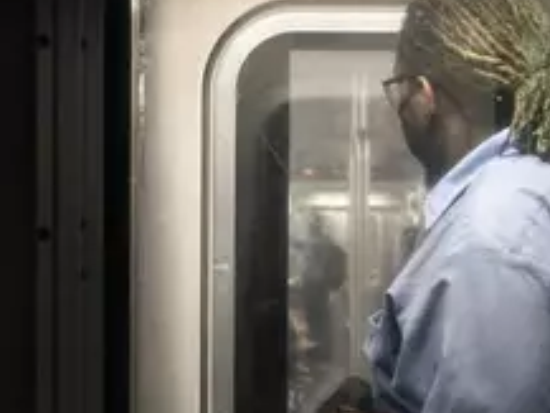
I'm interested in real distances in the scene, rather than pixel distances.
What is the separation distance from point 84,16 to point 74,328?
379 mm

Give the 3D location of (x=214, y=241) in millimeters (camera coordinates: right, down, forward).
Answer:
(-82, 49, 2198)

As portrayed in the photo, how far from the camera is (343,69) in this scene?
86.8 inches

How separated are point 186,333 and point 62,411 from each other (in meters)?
0.28

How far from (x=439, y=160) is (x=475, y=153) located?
5cm

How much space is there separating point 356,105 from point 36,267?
50 centimetres

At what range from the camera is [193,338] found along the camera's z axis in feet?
7.25

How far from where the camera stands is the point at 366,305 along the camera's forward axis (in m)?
2.11

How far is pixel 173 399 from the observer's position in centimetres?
216

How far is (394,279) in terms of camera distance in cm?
207

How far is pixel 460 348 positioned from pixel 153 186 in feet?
1.47

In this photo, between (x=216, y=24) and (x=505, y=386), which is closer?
(x=505, y=386)

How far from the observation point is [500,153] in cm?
206

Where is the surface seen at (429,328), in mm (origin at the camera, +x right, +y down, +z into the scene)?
(197, 155, 2032)

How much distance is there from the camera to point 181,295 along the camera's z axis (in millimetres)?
2129

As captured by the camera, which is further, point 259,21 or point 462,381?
point 259,21

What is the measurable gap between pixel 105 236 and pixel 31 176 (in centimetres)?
11

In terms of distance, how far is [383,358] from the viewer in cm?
209

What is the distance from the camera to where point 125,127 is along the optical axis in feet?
6.55

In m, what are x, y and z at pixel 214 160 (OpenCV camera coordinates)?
(-0.08, -0.06, 2.21)
